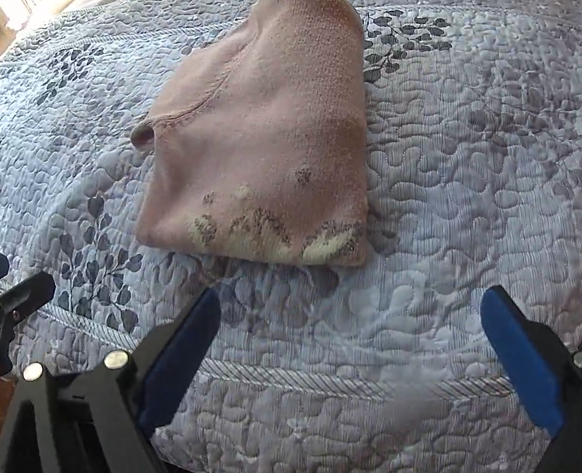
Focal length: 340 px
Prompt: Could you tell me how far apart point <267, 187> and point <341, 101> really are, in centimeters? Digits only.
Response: 9.3

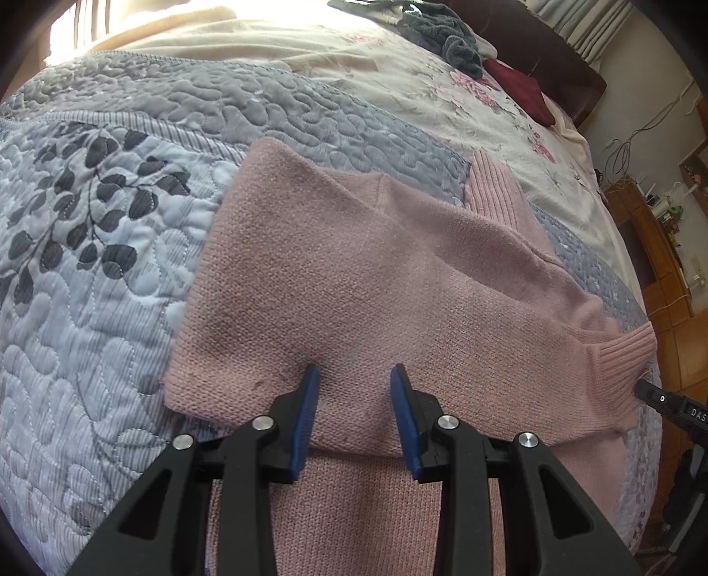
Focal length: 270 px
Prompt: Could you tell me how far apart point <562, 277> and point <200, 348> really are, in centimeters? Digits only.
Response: 33.5

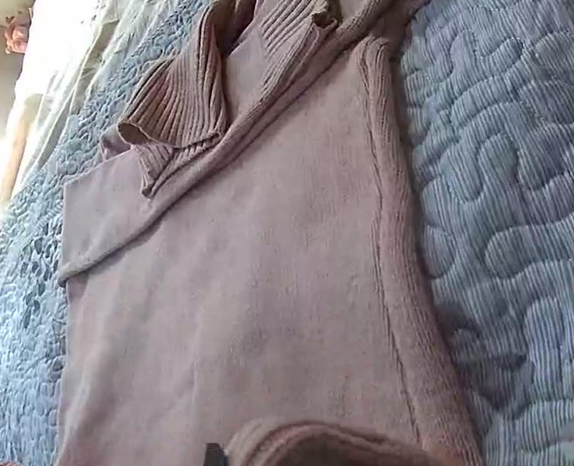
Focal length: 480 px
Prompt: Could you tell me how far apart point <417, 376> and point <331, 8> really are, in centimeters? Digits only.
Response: 23.2

